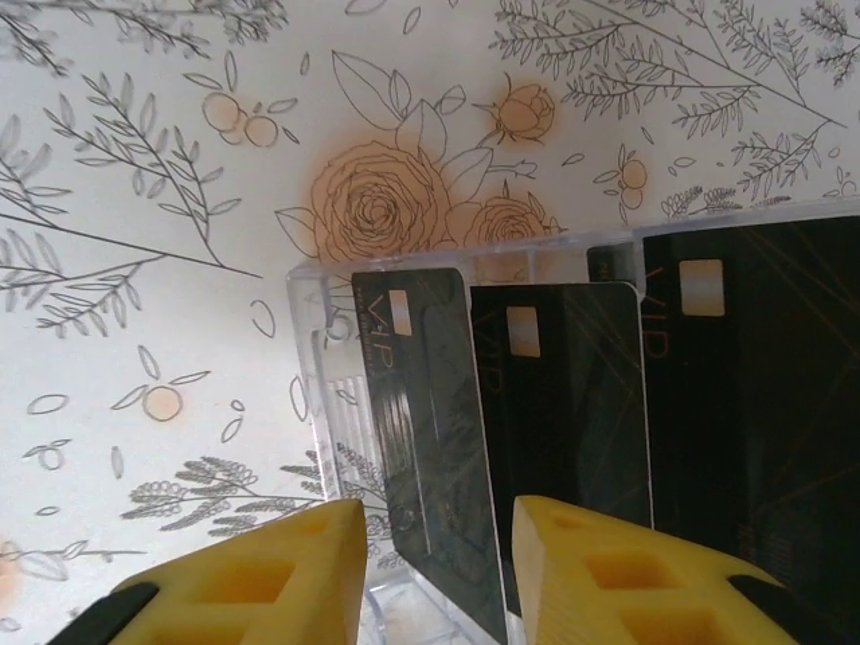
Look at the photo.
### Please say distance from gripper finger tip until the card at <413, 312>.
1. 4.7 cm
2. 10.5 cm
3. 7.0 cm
1

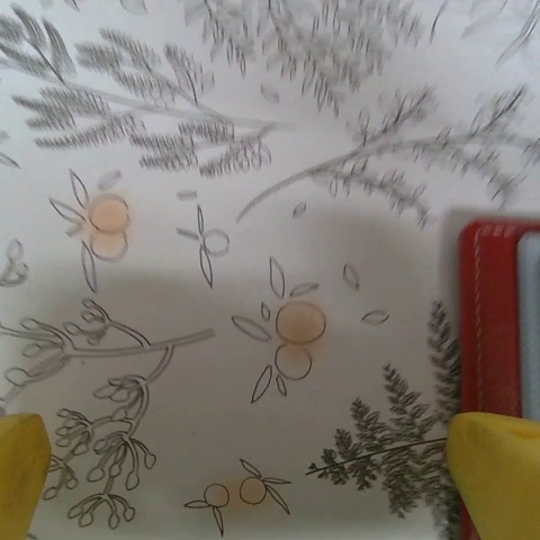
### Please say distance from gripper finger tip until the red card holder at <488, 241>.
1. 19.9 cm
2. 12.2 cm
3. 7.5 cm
3

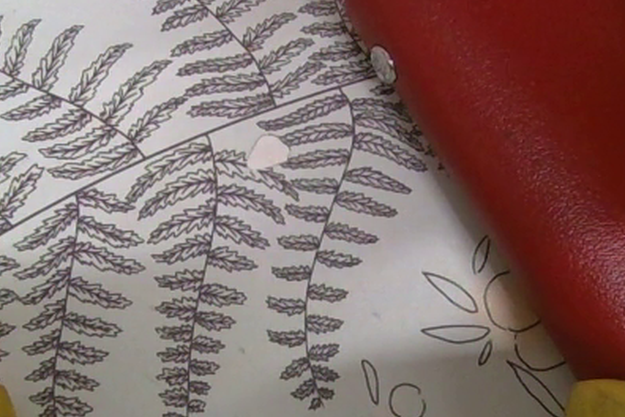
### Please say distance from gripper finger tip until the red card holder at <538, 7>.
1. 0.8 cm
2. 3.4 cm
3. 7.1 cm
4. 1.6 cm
3

